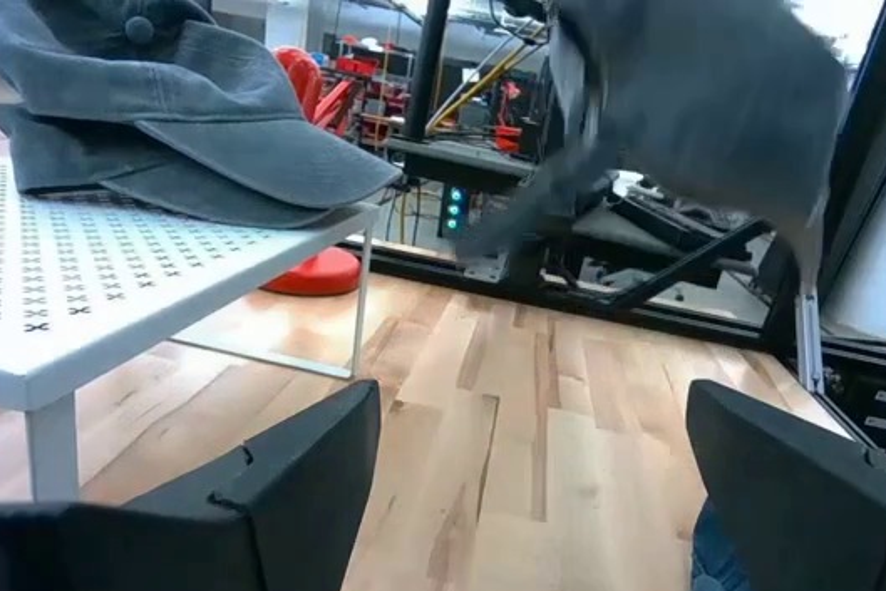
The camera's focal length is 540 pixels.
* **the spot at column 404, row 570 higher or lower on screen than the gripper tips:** lower
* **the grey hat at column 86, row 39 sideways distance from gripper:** 25 centimeters left
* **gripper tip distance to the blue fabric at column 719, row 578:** 27 centimeters
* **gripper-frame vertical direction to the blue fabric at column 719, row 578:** down
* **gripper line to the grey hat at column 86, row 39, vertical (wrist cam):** 10 centimeters up
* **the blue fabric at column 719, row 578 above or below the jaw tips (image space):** below
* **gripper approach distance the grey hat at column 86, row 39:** 25 centimeters
